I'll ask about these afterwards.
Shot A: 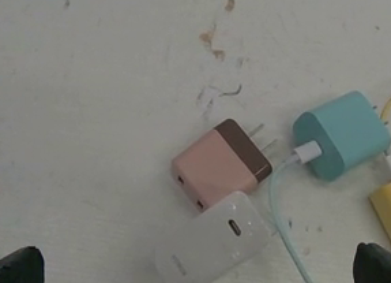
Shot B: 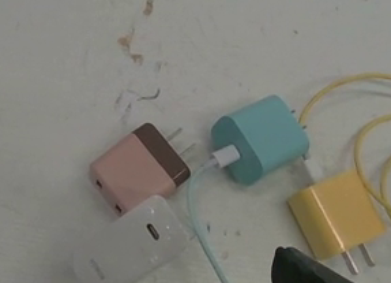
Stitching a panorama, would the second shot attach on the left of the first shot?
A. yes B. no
B.
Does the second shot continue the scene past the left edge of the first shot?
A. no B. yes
A.
